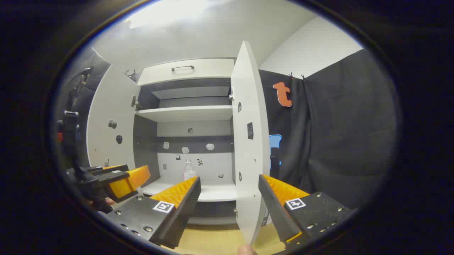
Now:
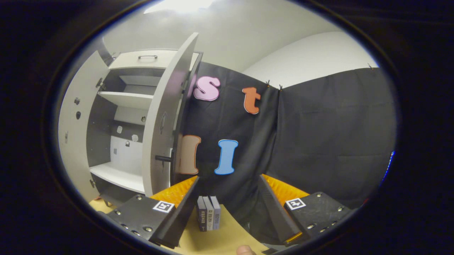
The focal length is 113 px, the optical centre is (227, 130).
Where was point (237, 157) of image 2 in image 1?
[282, 149]
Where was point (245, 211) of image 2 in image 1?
hidden
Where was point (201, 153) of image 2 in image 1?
hidden
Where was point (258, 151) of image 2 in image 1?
[300, 141]
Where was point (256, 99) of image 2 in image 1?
[286, 92]
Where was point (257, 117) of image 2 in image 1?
[292, 109]
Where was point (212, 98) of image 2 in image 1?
hidden
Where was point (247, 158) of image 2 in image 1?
[291, 149]
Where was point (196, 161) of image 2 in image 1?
hidden
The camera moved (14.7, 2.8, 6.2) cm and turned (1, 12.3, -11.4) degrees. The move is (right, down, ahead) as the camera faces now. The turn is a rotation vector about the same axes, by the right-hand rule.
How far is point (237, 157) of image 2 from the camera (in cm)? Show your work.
In image 1: (282, 149)
Lens distortion: too large to triangulate
Depth by eye ≈ 83.1 cm
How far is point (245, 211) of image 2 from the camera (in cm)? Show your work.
In image 1: hidden, so can't triangulate
Depth by eye ≈ 85.0 cm
